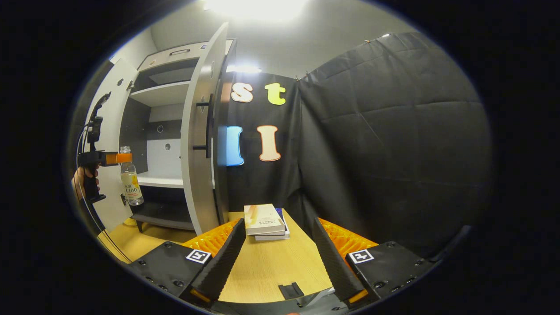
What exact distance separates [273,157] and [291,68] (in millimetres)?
1130

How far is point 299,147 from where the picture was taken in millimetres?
1185

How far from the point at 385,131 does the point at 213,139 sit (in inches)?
30.06

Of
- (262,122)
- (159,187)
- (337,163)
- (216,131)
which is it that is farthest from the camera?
(262,122)

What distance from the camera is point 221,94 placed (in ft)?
1.457

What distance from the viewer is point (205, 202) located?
0.309 meters

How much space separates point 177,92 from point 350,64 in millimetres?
1079

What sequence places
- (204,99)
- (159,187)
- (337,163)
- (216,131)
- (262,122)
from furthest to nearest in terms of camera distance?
1. (262,122)
2. (337,163)
3. (159,187)
4. (216,131)
5. (204,99)

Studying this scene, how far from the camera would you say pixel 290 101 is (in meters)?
1.229

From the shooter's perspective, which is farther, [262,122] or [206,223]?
[262,122]

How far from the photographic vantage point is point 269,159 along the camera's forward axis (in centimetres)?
107.4

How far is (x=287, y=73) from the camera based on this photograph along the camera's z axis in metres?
1.257

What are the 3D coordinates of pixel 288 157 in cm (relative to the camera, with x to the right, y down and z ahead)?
(7.5, -0.2, 117.0)

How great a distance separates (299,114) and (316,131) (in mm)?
298

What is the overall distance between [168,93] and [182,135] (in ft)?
1.833

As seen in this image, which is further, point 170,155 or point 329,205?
point 329,205

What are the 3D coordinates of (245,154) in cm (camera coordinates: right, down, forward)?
(-24.7, -2.7, 97.9)

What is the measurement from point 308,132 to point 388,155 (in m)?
0.690

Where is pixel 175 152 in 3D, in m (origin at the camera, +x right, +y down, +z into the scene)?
(-0.608, -0.037, 0.650)

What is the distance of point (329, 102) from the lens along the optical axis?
0.901 meters

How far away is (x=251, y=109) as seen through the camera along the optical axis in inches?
41.17

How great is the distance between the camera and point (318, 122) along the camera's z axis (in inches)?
40.43

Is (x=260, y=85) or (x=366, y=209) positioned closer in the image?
(x=366, y=209)
